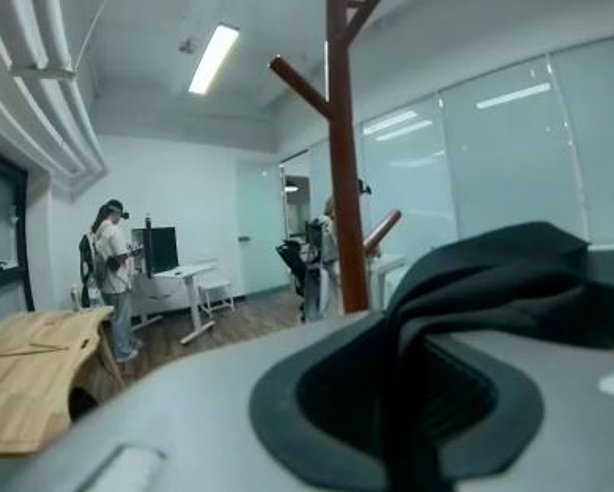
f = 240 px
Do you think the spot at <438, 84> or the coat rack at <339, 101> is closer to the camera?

The coat rack at <339, 101> is closer.

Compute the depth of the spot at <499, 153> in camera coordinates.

The camera is 1.49 metres from the spot at <499, 153>.

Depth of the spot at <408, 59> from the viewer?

Roughly 2.03 metres from the viewpoint.

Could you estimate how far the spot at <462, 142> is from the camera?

1.76 metres from the camera.

